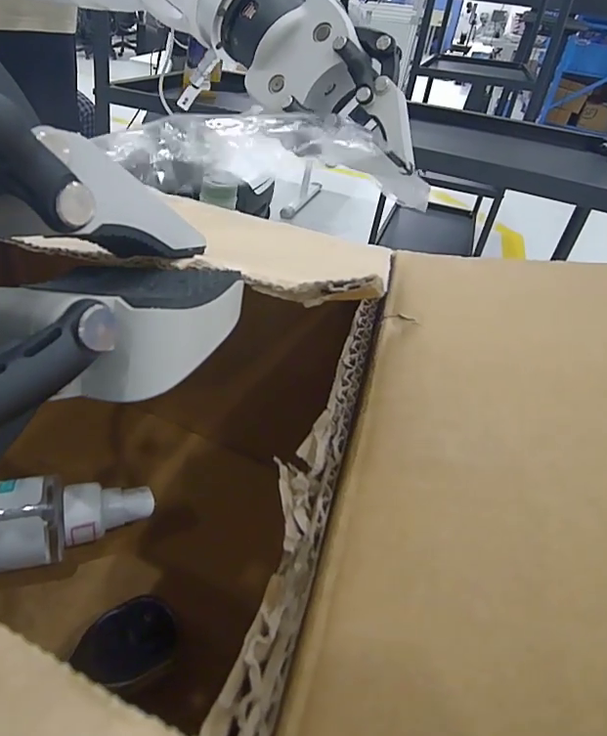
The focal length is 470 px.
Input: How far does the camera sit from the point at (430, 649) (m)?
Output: around 0.084 meters
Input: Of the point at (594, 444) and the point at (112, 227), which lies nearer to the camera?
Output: the point at (112, 227)
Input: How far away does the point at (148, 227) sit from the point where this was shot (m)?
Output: around 0.090 meters
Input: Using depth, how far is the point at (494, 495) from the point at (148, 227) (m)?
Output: around 0.089 meters
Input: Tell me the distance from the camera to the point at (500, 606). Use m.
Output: around 0.090 meters
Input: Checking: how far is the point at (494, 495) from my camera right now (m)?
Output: around 0.106 meters
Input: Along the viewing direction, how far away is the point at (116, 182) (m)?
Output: around 0.081 meters
